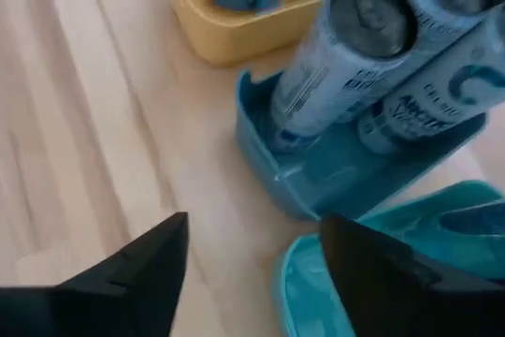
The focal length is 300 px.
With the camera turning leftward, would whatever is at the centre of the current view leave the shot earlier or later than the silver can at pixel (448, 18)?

later

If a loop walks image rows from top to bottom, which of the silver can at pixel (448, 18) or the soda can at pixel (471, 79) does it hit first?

the silver can

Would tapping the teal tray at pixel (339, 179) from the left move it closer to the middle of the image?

no

